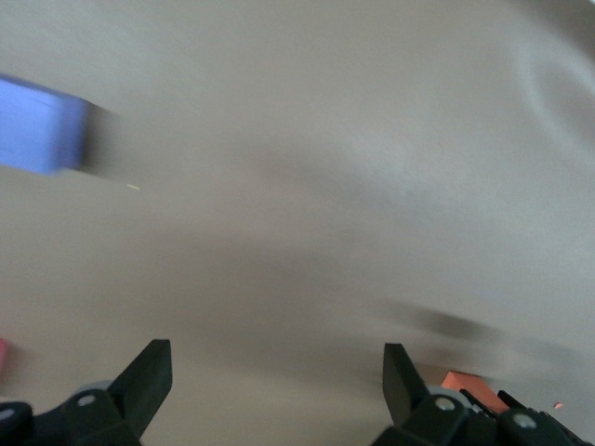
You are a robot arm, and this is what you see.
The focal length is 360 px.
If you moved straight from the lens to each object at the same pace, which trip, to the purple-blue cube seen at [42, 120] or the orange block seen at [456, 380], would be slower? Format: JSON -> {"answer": "the orange block"}
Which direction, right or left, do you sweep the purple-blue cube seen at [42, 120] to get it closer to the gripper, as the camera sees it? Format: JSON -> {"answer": "right"}
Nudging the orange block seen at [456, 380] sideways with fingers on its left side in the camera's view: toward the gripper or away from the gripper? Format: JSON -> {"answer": "away from the gripper"}
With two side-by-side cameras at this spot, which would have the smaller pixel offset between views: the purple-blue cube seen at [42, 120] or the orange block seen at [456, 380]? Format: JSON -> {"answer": "the orange block"}
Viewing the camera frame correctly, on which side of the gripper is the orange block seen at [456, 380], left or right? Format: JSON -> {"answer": "right"}
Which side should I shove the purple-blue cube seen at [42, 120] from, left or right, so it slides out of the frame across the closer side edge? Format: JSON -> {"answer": "right"}
